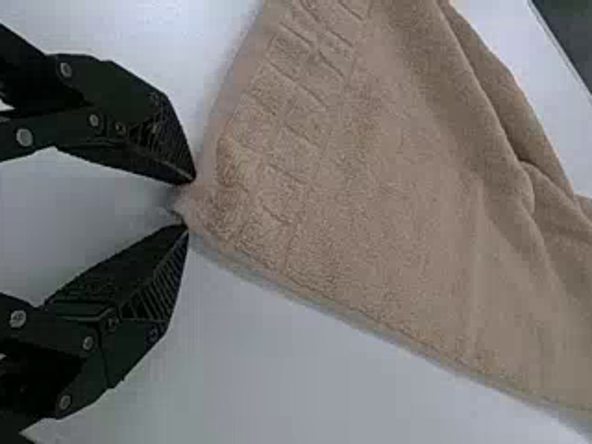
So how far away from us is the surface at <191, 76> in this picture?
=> 21.9cm
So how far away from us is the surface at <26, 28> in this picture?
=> 18.4cm
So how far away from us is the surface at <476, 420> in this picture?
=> 26.7cm
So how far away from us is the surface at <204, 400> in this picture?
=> 18.8cm
